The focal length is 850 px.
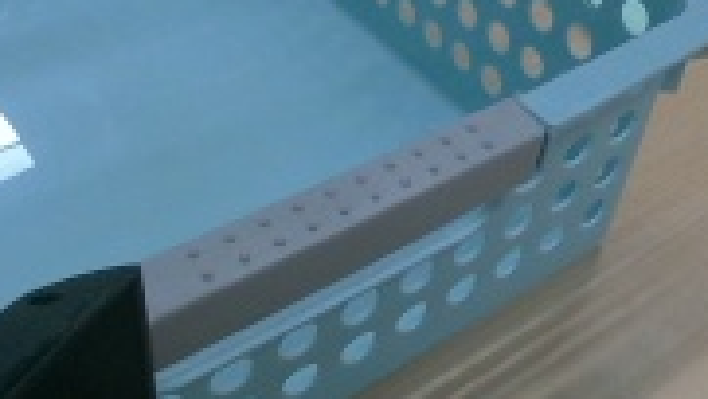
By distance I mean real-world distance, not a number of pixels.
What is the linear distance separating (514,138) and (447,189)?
0.017 metres

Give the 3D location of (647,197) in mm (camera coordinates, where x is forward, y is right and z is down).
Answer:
(256, 92, -1)

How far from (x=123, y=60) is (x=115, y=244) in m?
0.086

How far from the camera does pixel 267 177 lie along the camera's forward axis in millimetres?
264

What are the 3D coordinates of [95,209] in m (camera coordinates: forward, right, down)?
(0.256, -0.073, 0.003)

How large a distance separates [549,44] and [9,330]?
7.25 inches

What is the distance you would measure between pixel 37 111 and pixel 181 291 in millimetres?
182

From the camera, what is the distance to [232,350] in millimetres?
166

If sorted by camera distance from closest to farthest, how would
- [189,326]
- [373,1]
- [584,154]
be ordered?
[189,326], [584,154], [373,1]

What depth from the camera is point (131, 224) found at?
0.825 feet

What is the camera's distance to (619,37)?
0.210m

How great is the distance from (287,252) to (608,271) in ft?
0.433

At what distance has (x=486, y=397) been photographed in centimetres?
20.7

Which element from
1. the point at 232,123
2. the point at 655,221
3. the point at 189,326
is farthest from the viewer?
the point at 232,123

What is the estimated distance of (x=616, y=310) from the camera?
0.225 metres

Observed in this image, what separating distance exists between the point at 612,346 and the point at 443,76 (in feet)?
0.364

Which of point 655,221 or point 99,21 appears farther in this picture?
point 99,21

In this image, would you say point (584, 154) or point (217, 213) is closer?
point (584, 154)

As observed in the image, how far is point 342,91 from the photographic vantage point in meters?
0.293

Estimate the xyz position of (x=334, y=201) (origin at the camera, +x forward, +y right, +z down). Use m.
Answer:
(0.139, -0.003, 0.000)

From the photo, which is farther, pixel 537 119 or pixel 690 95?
pixel 690 95

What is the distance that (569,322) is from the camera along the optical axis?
0.730ft

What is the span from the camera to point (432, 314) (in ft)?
0.662
